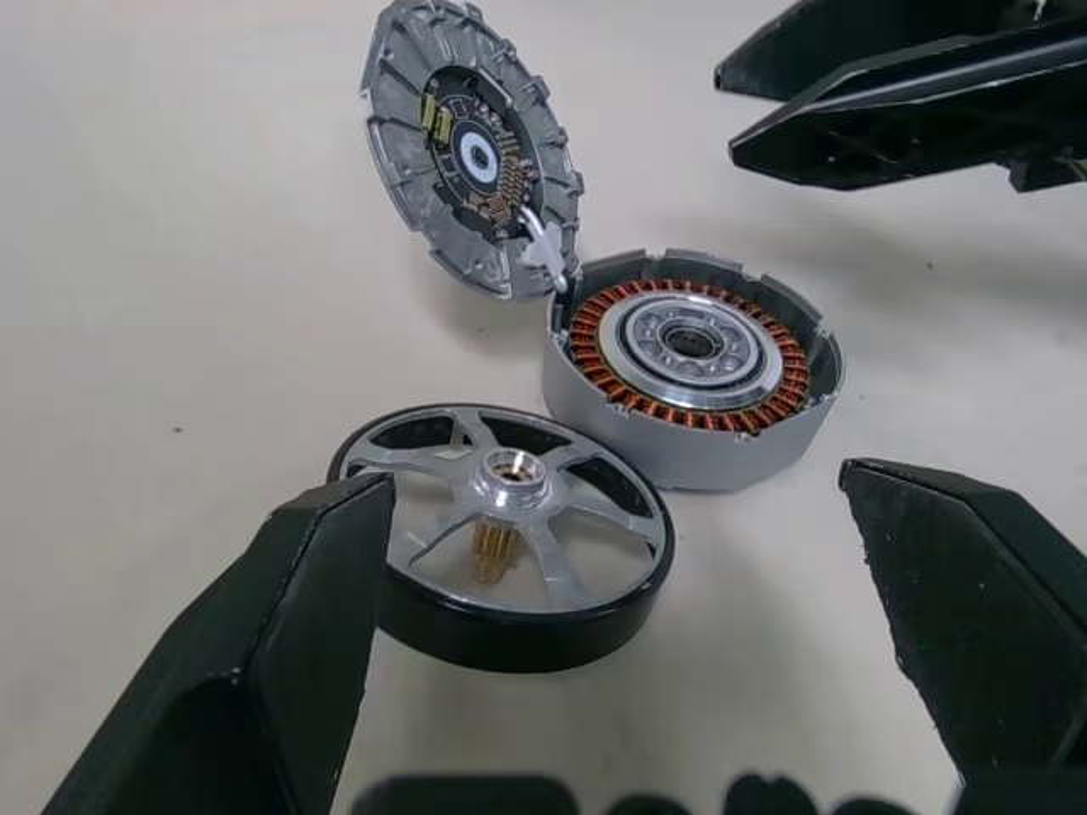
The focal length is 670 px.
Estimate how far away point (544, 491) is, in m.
0.146
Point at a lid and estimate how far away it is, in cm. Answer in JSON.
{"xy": [466, 136], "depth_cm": 18.9}
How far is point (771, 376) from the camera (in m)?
0.193
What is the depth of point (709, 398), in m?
0.182
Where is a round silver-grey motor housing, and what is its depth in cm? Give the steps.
Pixel: (707, 372)
Edges: (571, 285), (809, 443)
Size in the image = √((809 - 571)² + (443 - 285)²) = 286 px
Physical size ≈ 8.5 cm
Distance from the camera = focal length · physical size / size in the image = 670 · 8.5 / 286 = 19.9 cm
